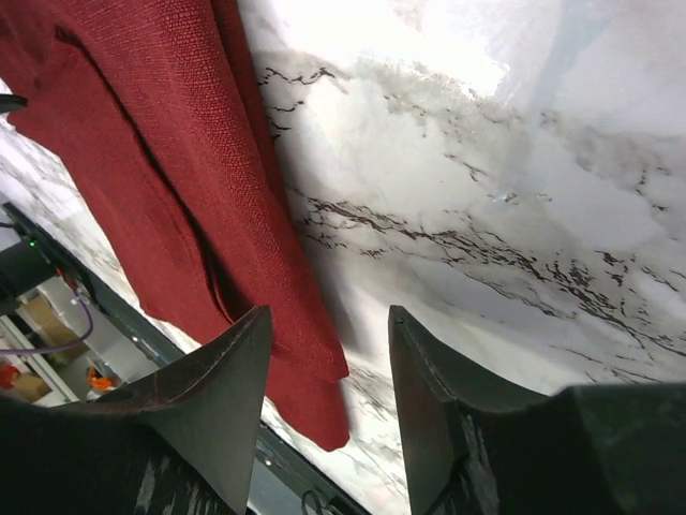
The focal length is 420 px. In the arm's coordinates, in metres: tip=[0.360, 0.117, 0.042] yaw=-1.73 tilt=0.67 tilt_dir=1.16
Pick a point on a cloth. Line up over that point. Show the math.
Cloth: pixel (139, 88)
Where the gripper would land: (371, 274)
Gap right in the picture ≈ -0.112 m
Gap up in the picture ≈ 0.053 m
Picture right, in the arm's axes = (cos(yaw), sin(yaw)) = (cos(-1.73), sin(-1.73)) = (-0.159, -0.987)
Picture up, in the arm's axes = (-sin(yaw), cos(yaw)) = (0.987, -0.159)
Move = gap right · picture right + gap up · picture up = -0.112 · (-0.159, -0.987) + 0.053 · (0.987, -0.159) = (0.070, 0.102) m
New position = tip + move = (0.360, 0.117) + (0.070, 0.102) = (0.430, 0.219) m
Distance to move = √(0.070² + 0.102²) = 0.124 m
Lined up before the move (within 0.02 m)? 0.124 ≥ 0.02, so no
